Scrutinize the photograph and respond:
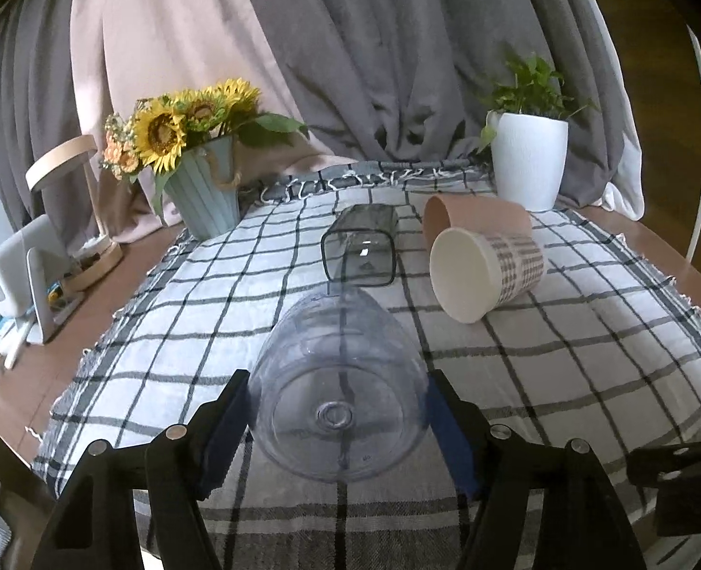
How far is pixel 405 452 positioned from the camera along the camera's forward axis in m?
0.093

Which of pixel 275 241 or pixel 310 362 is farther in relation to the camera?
pixel 275 241

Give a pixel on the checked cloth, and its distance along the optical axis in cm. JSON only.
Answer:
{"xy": [557, 380], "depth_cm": 15.9}

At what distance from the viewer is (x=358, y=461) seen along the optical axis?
0.296ft

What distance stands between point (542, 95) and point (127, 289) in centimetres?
70.8

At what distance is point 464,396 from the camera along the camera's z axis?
0.547ft

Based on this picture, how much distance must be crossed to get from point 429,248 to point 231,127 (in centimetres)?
38.7

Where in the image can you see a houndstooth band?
(522,266)

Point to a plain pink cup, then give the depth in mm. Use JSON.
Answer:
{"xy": [475, 215], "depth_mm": 251}

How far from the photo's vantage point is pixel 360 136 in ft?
1.739

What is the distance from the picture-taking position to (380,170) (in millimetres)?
558

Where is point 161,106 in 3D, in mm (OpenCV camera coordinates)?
(-261, -256, 296)

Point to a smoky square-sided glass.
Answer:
(360, 254)

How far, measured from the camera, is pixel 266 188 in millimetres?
559

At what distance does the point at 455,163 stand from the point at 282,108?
361 mm

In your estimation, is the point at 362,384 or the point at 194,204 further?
the point at 194,204

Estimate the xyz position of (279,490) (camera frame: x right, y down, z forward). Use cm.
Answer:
(-3.8, 11.2, 12.9)

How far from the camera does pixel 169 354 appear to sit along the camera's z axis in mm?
231

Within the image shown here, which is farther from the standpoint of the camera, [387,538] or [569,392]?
[569,392]

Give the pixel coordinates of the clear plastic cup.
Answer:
(341,393)

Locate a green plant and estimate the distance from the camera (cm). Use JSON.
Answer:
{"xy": [528, 162], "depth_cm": 35.8}

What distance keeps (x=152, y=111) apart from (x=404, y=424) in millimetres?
457

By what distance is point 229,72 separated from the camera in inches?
16.97
